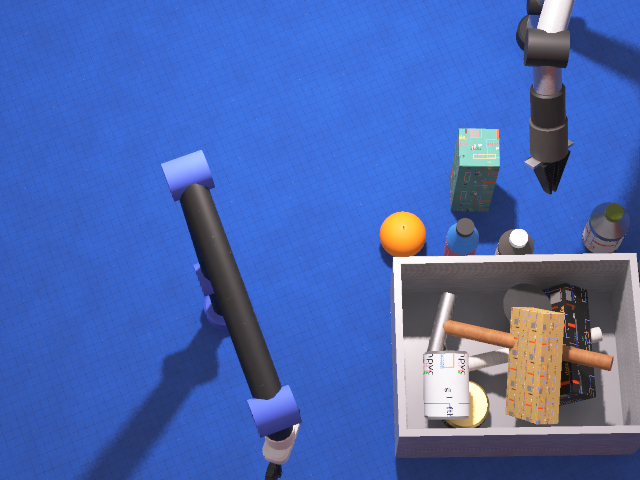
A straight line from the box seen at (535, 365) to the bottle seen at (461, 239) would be 0.25 m long.
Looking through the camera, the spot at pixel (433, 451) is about 2.25 m away.
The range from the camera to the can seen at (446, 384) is 2.19 m.
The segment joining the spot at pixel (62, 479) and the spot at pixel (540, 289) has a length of 0.87 m.
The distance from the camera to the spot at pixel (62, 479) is 2.29 m.
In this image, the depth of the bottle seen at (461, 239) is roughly 2.28 m.
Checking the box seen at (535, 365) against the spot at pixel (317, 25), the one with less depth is the box seen at (535, 365).
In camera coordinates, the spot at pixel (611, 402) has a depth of 2.32 m.
